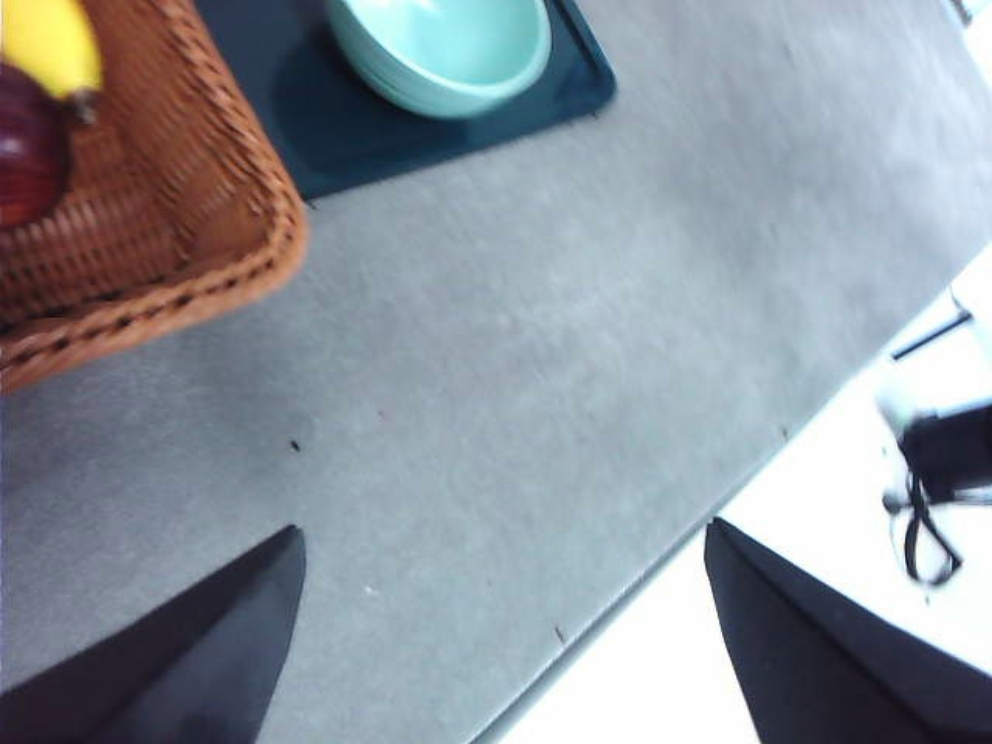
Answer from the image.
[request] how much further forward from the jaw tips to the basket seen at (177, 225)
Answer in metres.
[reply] 0.201 m.
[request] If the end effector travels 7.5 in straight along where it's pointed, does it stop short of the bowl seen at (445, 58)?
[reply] Yes.
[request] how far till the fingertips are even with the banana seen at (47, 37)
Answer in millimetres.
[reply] 186 mm.
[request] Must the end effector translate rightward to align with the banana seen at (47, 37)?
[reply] No.
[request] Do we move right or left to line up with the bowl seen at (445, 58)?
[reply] Left.
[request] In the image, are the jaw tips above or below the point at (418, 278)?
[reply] Below.
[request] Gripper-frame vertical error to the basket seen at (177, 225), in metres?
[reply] 0.024 m up.
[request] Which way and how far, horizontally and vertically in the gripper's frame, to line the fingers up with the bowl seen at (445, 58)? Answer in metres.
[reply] 0.037 m left / 0.099 m up.
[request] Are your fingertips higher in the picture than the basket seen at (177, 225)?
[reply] No.
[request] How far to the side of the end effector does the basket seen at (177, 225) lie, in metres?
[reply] 0.142 m left.
